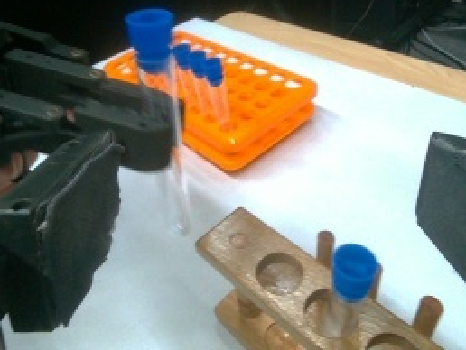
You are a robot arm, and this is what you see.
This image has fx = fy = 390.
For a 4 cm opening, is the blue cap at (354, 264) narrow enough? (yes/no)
yes
